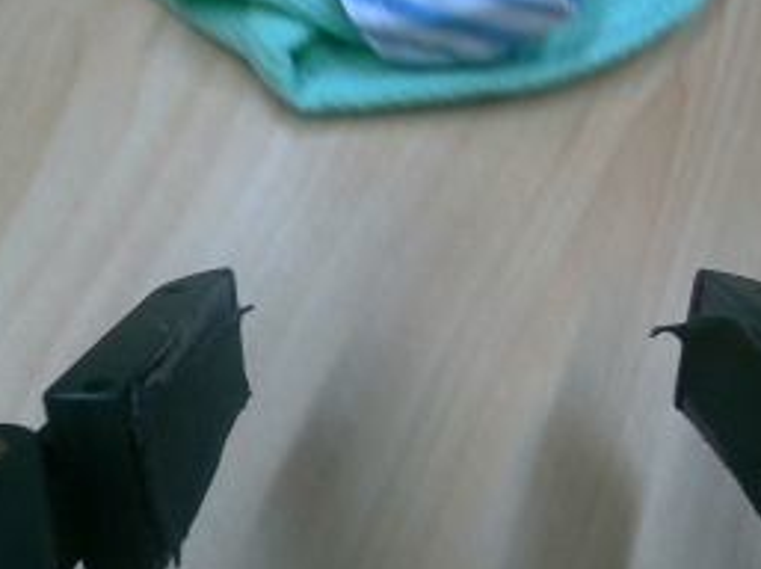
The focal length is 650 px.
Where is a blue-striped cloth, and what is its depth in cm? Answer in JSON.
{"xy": [442, 16], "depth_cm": 13.5}
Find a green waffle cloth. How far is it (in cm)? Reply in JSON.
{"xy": [267, 7], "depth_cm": 14.6}
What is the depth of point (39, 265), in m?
0.132
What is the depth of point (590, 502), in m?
0.115
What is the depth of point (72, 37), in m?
0.159
